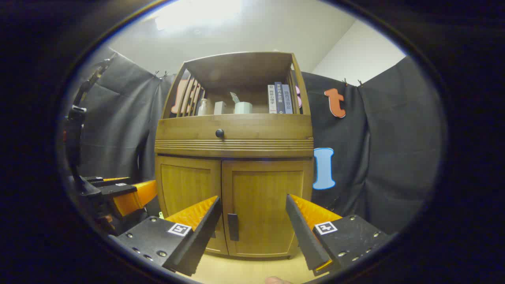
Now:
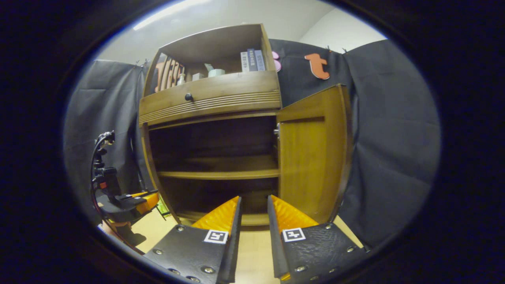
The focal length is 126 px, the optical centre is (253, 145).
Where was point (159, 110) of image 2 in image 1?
[180, 137]
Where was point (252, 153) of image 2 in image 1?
hidden
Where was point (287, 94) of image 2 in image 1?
hidden
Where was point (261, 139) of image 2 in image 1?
hidden
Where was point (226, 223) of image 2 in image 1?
moved
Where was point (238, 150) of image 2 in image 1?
hidden
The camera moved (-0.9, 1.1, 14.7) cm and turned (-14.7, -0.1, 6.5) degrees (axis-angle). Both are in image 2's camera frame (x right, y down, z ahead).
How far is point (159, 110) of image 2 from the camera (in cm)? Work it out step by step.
In image 1: (180, 137)
Lens distortion: too large to triangulate
Depth by eye ≈ 34.3 cm
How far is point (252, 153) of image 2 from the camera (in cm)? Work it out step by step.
In image 1: hidden, so can't triangulate
Depth by eye ≈ 71.1 cm
